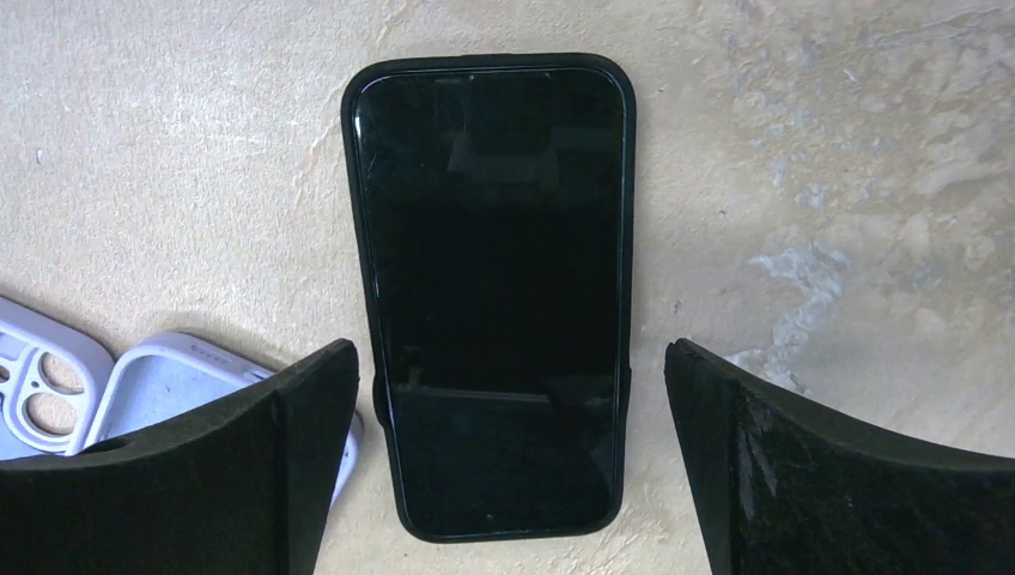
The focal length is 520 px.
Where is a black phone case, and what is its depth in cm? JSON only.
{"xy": [484, 62], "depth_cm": 12.8}
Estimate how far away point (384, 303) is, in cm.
14.9
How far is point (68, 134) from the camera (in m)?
0.140
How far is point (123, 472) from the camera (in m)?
0.060
